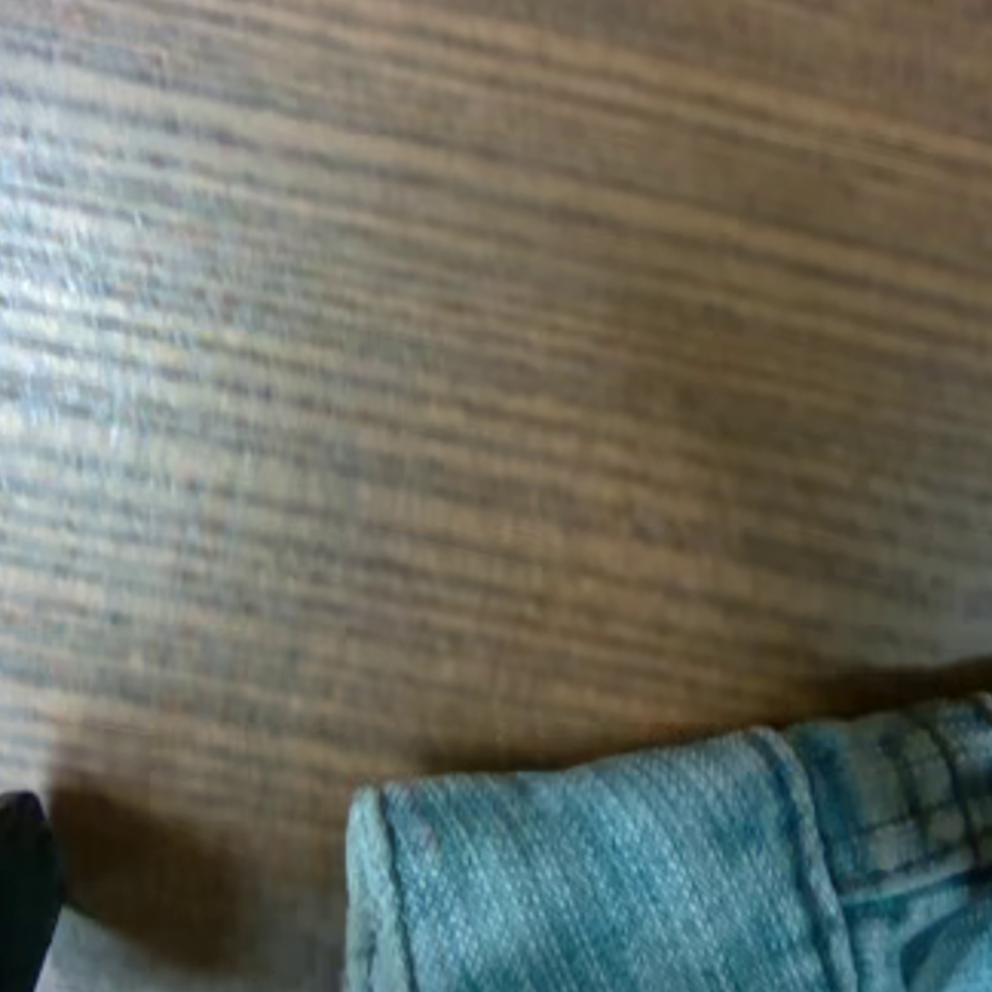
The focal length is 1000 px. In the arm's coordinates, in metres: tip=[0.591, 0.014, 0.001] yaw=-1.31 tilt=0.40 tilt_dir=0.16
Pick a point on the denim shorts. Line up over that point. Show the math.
Denim shorts: pixel (742, 886)
Going straight down, the gripper lands at: (533, 843)
Gap right in the image: about 0.020 m
Gap up in the image: about -0.004 m
Image right, in the arm's axes = (cos(yaw), sin(yaw)) = (cos(-1.31), sin(-1.31)) = (0.258, -0.966)
Image up, in the arm's axes = (-sin(yaw), cos(yaw)) = (0.966, 0.258)
Move = gap right * image right + gap up * image up = 0.020 * (0.258, -0.966) + (-0.004) * (0.966, 0.258) = (0.001, -0.020) m
Goal = tip + move = (0.591, 0.014) + (0.001, -0.020) = (0.592, -0.006) m
Length of the move = sqrt(0.001^2 + (-0.020)^2) = 0.02002 m
Lined up already (within 0.02 m)? 0.02002 >= 0.02, so no
